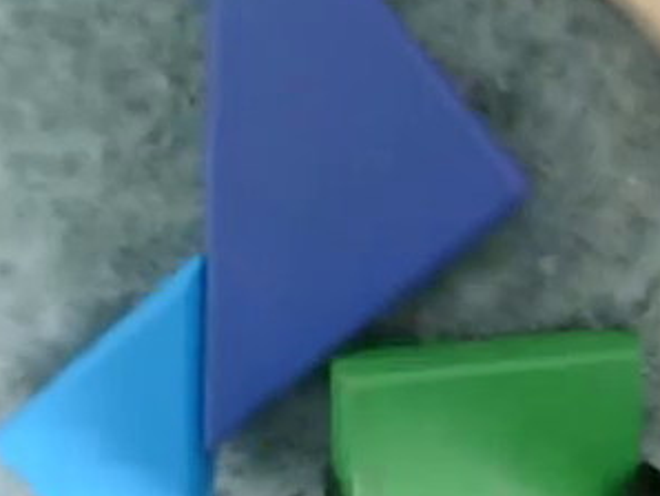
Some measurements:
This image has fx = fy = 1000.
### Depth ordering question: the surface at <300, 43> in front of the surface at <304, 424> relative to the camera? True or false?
True

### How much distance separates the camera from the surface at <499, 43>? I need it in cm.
10.5 centimetres

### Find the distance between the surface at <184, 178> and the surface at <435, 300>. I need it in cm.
3.1 centimetres

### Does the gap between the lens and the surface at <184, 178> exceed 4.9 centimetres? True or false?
True

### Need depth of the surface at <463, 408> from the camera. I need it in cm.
10.6 centimetres

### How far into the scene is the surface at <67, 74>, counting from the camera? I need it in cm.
11.2 centimetres

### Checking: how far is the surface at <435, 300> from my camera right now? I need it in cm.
11.5 centimetres

